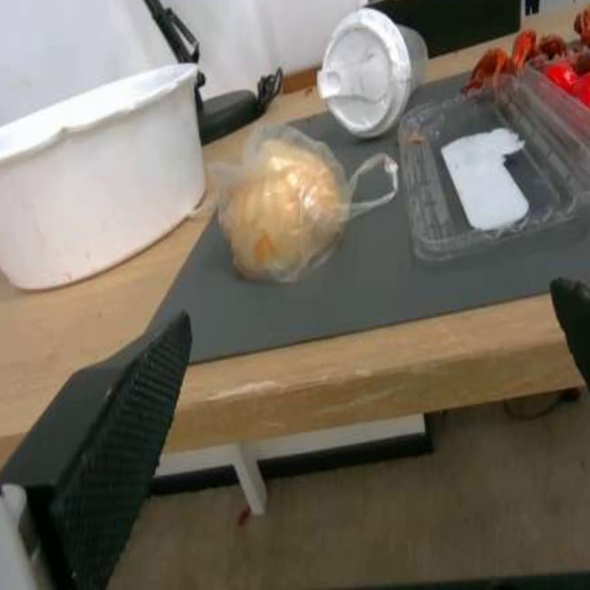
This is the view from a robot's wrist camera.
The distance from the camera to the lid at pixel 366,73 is 40.8 cm.
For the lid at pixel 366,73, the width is 8.7 cm.
